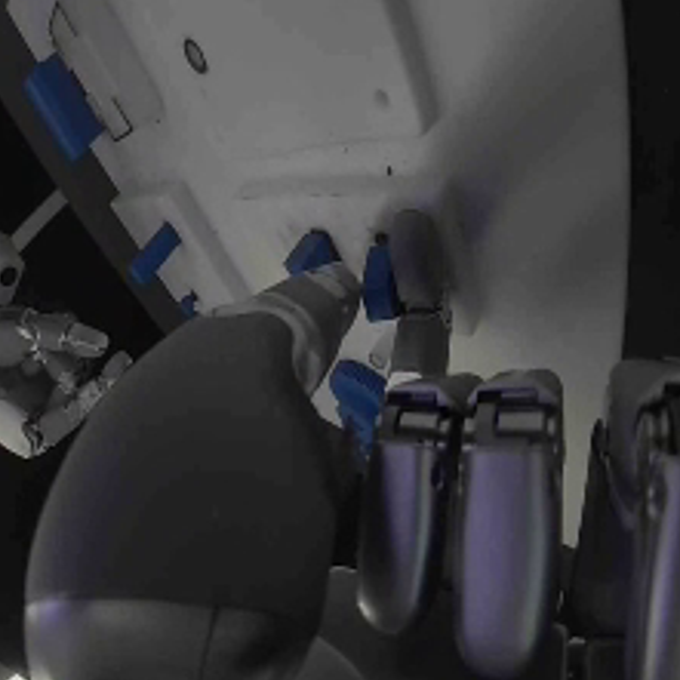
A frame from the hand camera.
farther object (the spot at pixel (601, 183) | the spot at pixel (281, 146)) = The spot at pixel (281, 146)
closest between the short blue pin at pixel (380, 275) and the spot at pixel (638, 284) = The spot at pixel (638, 284)
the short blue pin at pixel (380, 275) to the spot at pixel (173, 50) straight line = 10.7 cm
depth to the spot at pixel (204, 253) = 23.2 cm
